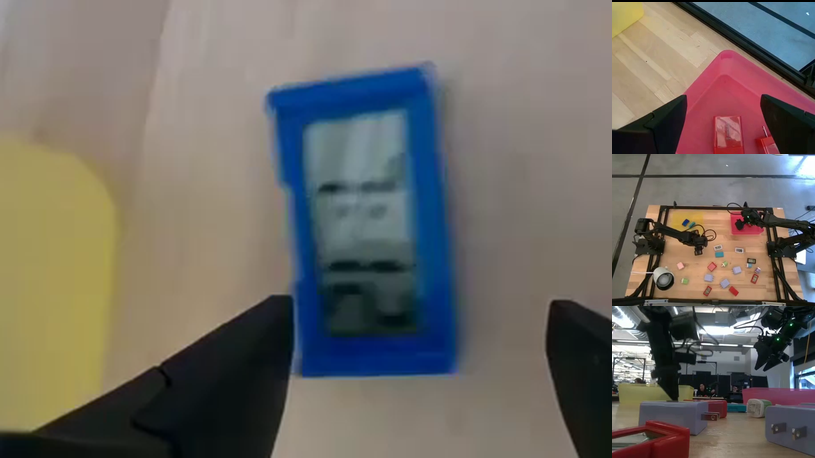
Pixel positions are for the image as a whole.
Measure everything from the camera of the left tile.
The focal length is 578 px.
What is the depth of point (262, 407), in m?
0.087
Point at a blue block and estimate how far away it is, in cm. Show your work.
Location: (363, 251)
Opposite edges: (349, 78), (385, 375)
Span in the image = √((385 - 349)² + (375 - 78)²) = 299 px
True span ≈ 6.2 cm
Depth = focal length · true span / span in the image = 578 · 6.2 / 299 = 12.0 cm
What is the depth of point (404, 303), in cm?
12.0
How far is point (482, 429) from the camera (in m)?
0.128
